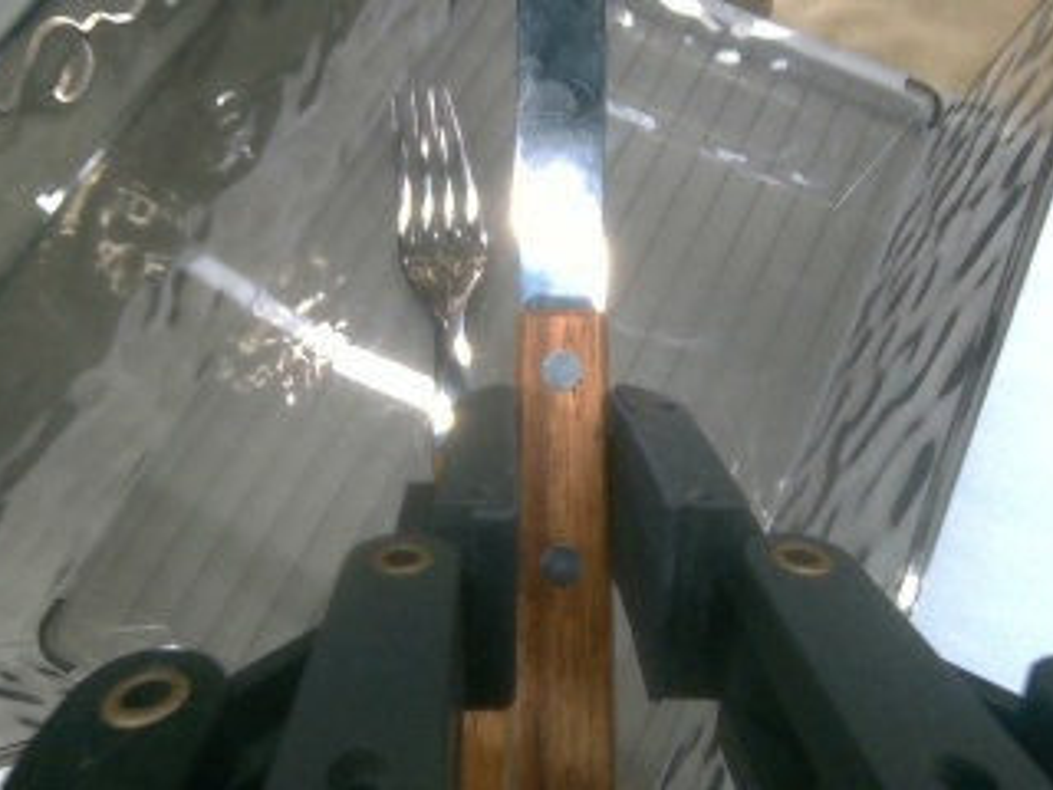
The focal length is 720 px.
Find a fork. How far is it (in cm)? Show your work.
Location: (439, 202)
Opposite edges: (399, 246), (484, 243)
Size in the image = √((484 - 399)² + (246 - 243)²) = 85 px
Real size ≈ 2.4 cm
Depth = focal length × real size / size in the image = 720 × 2.4 / 85 = 20.3 cm
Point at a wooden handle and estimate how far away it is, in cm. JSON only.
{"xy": [564, 729], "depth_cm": 8.2}
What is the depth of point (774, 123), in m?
0.218
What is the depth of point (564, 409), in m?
0.089
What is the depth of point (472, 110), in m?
0.217
